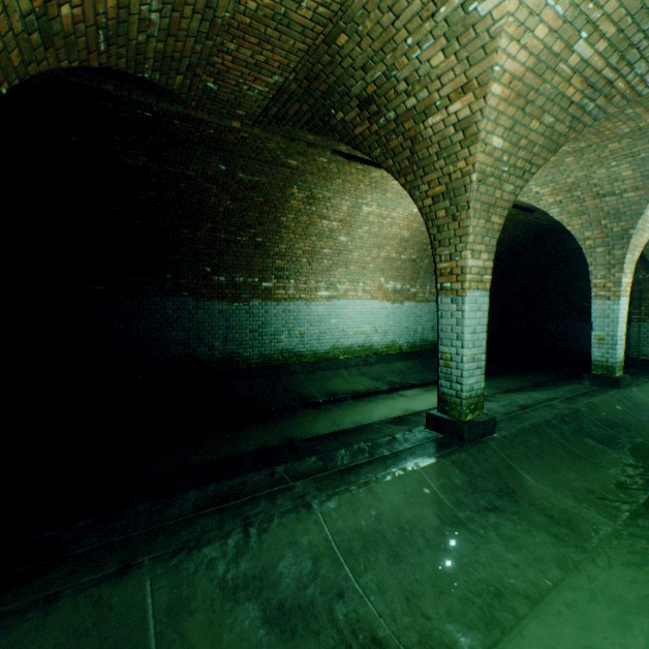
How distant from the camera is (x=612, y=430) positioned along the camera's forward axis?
5119mm

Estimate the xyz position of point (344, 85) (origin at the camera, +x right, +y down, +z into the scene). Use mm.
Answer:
(229, -2755, 3798)

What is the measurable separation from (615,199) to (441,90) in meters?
5.18

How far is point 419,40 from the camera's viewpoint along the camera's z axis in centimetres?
307

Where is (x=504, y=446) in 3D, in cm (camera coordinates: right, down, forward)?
(224, 152, 412)

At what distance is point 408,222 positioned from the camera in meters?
9.08

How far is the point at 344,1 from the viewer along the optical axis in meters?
2.92

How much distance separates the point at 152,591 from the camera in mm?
2036

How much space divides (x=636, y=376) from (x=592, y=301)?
2.60 metres

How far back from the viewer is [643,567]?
2741 millimetres

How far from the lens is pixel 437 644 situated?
6.53ft

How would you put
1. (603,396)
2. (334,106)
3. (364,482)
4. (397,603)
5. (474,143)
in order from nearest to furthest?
(397,603) < (364,482) < (474,143) < (334,106) < (603,396)

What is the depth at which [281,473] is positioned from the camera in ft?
10.9

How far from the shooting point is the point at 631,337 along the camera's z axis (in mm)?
10290

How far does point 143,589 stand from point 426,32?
482 centimetres

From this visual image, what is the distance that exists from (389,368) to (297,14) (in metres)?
8.11

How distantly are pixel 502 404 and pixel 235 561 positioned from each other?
16.4 feet

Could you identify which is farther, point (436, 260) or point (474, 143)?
point (436, 260)

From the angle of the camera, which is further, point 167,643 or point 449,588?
point 449,588

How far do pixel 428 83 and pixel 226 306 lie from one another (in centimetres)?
565

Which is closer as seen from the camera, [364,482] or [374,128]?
[364,482]

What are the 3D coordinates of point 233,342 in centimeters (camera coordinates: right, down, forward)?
(-211, 41, 761)

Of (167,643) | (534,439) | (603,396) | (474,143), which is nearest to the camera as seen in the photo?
(167,643)
